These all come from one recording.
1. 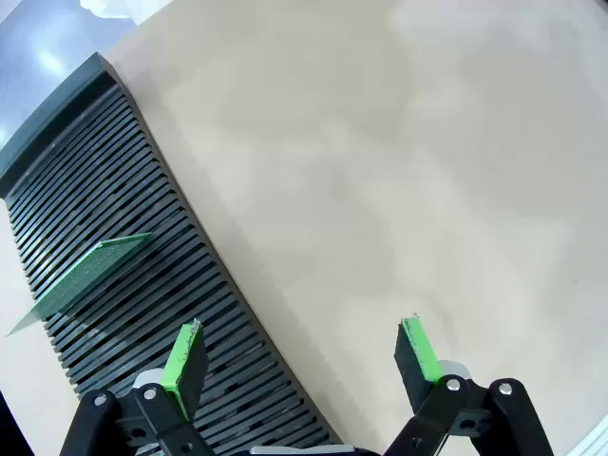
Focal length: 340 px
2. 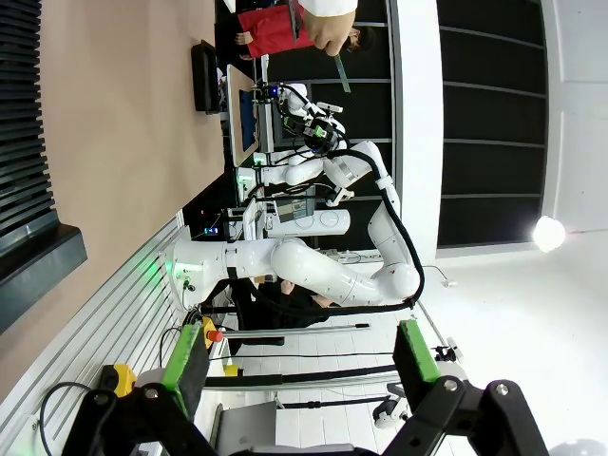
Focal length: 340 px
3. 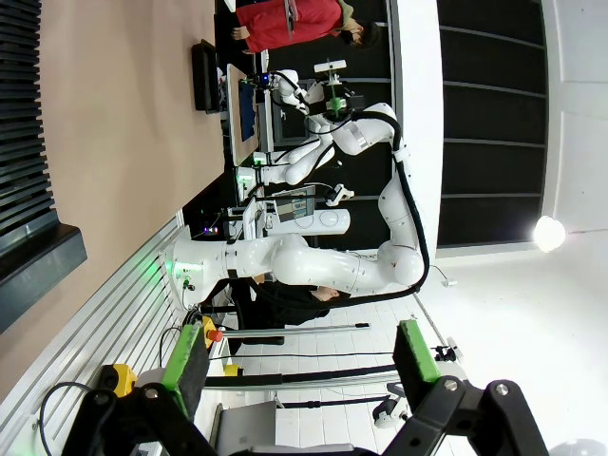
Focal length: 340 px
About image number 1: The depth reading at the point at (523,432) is 2.7 inches.
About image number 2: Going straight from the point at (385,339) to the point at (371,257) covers 62.7 inches.
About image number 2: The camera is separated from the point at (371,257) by 205.2 inches.
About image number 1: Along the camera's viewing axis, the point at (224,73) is 10.8 inches out.
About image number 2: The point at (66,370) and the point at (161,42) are 23.6 inches apart.
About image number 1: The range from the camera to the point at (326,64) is 10.5 inches.
